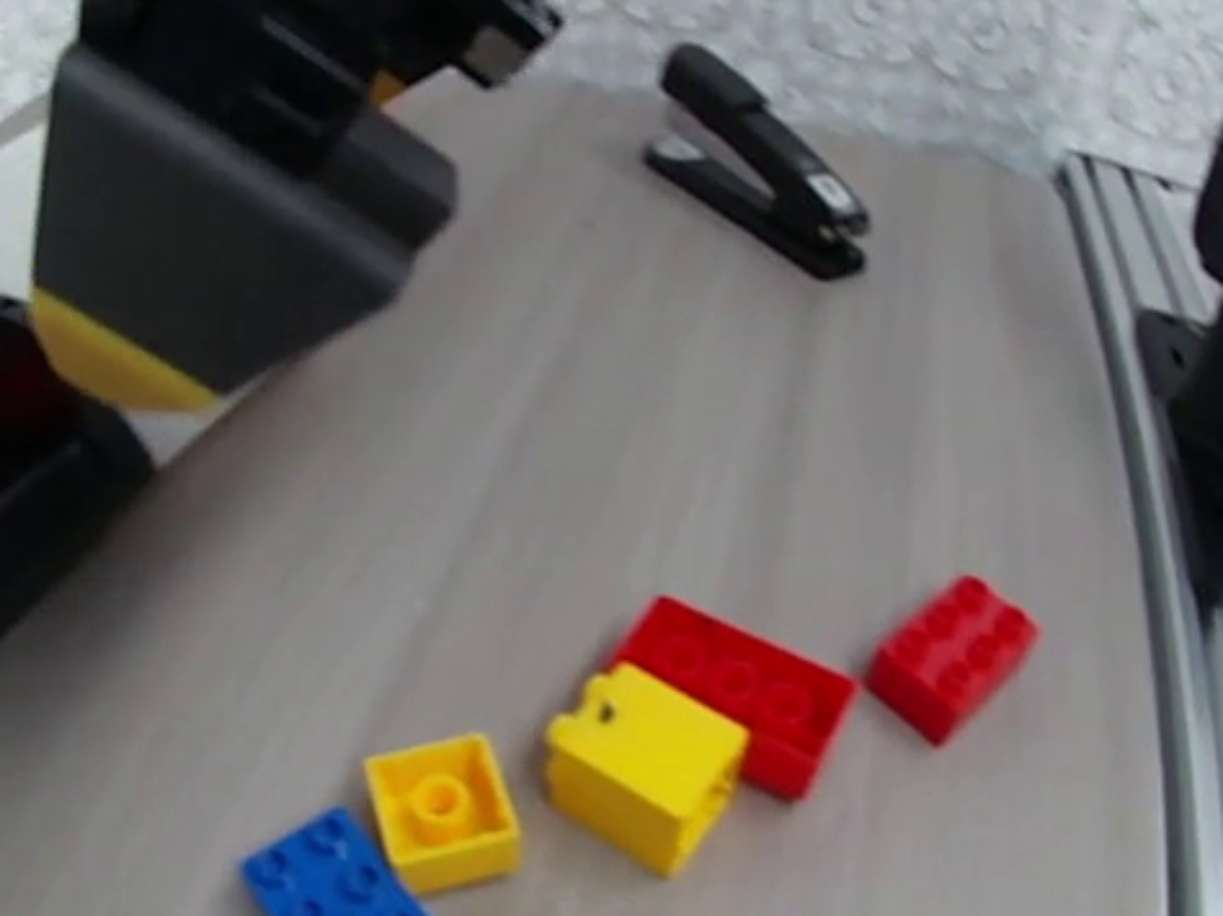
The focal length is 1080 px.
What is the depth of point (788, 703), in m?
0.286
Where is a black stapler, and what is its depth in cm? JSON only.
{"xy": [762, 161], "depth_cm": 47.7}
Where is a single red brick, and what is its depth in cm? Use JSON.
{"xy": [950, 654], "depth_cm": 29.9}
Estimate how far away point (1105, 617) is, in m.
0.333
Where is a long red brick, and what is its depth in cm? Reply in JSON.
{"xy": [744, 692], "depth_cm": 28.6}
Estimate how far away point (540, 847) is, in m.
0.276
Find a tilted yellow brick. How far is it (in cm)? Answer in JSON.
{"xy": [646, 765], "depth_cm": 25.8}
